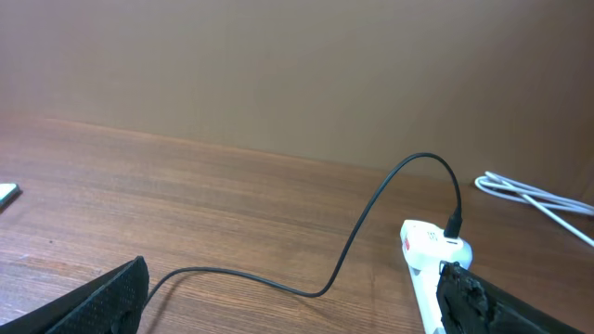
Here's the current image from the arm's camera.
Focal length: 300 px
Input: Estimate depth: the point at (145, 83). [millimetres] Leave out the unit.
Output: 605
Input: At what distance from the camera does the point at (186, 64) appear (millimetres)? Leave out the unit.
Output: 579
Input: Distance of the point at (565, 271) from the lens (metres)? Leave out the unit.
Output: 0.401
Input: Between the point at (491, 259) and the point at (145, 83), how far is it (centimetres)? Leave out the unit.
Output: 67.0
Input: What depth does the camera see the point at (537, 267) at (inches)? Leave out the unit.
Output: 15.7
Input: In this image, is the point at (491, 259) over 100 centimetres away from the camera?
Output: No.
